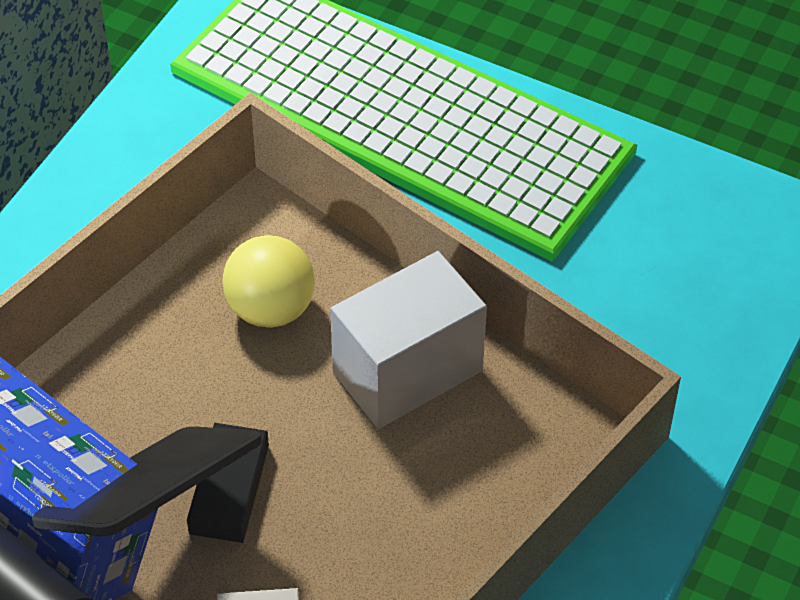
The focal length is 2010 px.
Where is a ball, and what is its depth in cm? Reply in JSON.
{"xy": [268, 281], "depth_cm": 142.7}
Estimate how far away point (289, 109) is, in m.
1.590
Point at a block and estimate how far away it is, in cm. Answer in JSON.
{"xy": [228, 495], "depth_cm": 136.4}
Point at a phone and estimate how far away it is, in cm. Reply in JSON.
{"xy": [152, 480], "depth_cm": 127.2}
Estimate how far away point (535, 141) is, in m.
1.569
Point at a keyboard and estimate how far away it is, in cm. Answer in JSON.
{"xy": [413, 116], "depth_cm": 158.7}
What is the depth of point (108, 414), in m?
1.429
